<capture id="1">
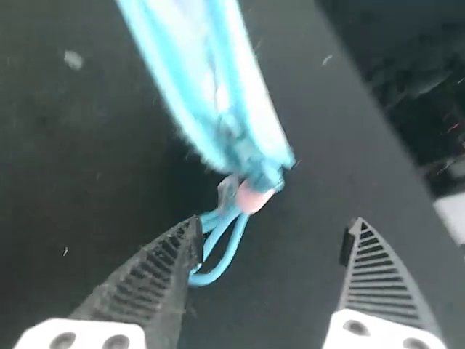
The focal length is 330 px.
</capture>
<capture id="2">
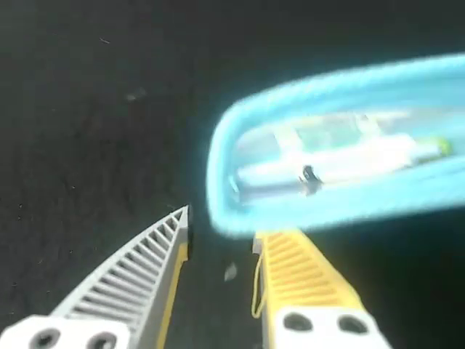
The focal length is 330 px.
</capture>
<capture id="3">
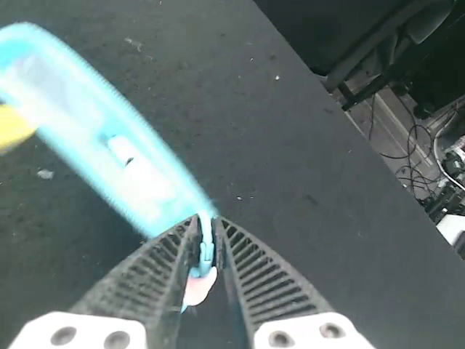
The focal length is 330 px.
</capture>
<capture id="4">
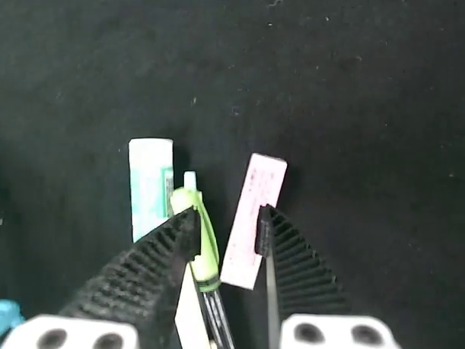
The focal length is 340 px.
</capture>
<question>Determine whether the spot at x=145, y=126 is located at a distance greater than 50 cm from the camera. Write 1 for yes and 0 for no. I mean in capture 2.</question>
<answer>0</answer>
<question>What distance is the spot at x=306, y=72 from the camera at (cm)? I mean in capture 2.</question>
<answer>Its depth is about 31.9 cm.</answer>
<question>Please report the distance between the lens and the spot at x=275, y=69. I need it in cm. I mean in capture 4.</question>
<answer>It's roughly 16.4 cm from the lens.</answer>
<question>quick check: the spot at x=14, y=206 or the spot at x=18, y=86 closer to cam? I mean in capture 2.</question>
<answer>The spot at x=14, y=206 is closest.</answer>
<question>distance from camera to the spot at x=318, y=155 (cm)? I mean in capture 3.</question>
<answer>Somewhere near 41.4 cm.</answer>
